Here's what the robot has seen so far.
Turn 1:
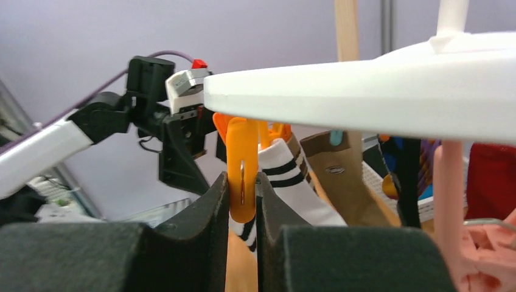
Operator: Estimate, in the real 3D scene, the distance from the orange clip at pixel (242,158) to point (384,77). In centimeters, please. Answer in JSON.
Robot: {"estimate_cm": 7.2}
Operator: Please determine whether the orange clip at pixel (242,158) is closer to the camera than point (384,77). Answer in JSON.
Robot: {"estimate": false}
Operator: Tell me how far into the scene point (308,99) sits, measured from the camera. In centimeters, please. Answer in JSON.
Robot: {"estimate_cm": 8.9}
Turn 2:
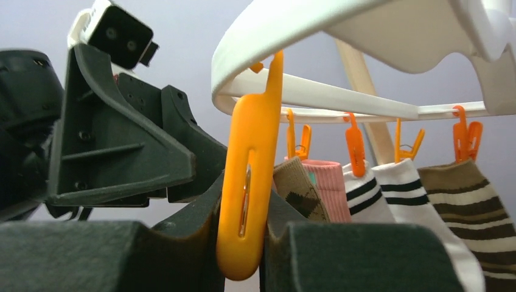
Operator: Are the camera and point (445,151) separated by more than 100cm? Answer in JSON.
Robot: {"estimate": false}
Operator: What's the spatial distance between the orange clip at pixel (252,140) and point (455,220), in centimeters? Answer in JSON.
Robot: {"estimate_cm": 28.9}
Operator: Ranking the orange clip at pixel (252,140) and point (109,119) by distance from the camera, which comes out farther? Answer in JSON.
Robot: {"estimate": "point (109,119)"}
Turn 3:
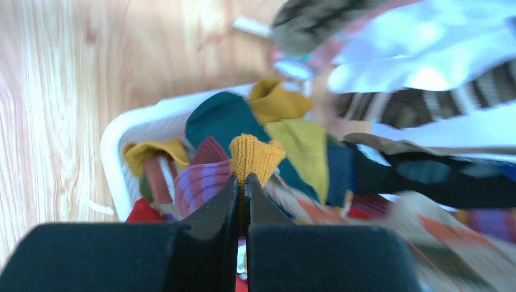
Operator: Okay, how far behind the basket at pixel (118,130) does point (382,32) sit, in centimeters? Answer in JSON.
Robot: {"estimate_cm": 9.3}
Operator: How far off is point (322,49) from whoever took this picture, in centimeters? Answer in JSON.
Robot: {"estimate_cm": 33.9}
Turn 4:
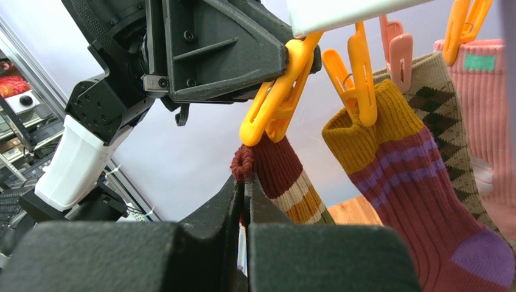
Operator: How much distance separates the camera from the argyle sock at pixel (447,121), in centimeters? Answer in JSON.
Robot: {"estimate_cm": 18.8}
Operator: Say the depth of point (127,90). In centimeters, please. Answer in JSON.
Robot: {"estimate_cm": 25.8}
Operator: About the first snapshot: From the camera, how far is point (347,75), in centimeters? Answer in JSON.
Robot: {"estimate_cm": 8.2}
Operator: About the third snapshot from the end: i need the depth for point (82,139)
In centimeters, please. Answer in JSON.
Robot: {"estimate_cm": 14.7}
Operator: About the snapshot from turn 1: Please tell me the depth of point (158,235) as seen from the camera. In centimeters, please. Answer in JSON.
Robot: {"estimate_cm": 4.2}
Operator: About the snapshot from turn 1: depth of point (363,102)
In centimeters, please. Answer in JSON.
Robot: {"estimate_cm": 8.0}
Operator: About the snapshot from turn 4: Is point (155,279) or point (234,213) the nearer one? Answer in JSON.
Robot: {"estimate": "point (155,279)"}
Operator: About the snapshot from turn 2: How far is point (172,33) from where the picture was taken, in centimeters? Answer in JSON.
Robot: {"estimate_cm": 62.5}
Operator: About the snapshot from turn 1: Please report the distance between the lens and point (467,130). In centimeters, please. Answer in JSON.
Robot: {"estimate_cm": 7.0}
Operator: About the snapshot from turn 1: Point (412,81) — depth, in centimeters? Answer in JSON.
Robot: {"estimate_cm": 7.3}
